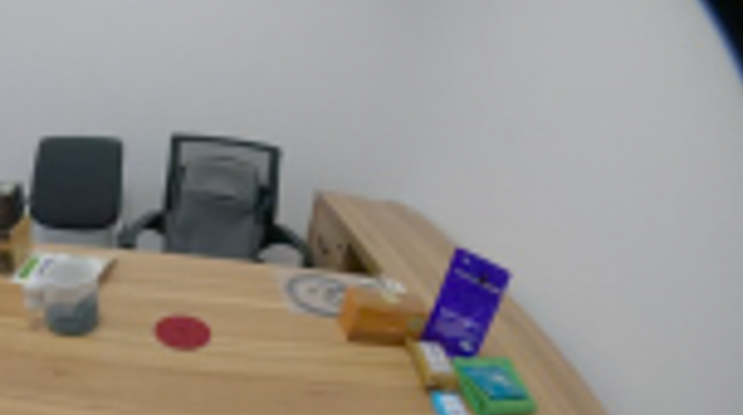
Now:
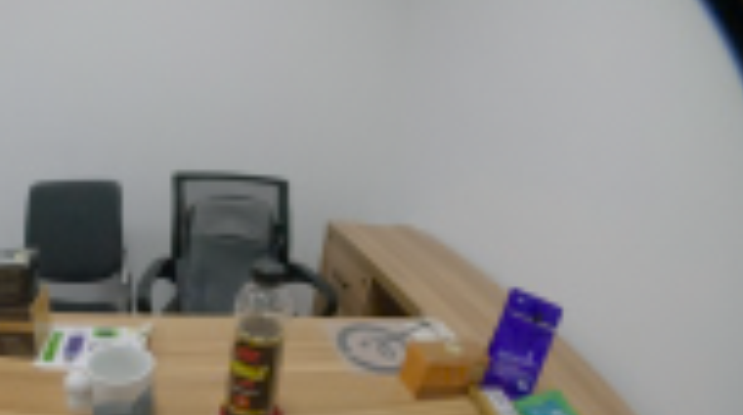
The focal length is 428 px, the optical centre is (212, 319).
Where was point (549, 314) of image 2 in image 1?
[496, 277]
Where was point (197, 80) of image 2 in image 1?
[204, 50]
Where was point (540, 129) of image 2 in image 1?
[527, 115]
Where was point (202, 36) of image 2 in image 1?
[212, 9]
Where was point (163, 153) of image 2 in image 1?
[167, 119]
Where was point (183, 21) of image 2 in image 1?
out of view
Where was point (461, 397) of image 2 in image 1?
[398, 347]
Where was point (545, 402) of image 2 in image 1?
[489, 366]
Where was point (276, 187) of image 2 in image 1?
[267, 153]
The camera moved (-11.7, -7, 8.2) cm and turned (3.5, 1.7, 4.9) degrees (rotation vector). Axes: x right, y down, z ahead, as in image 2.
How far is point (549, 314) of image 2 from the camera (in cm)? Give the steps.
Match in image 1: (496, 277)
Lens distortion: too large to triangulate
Estimated depth ≈ 59.3 cm
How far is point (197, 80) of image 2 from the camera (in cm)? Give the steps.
Match in image 1: (204, 50)
Lens distortion: too large to triangulate
Estimated depth ≈ 160.5 cm
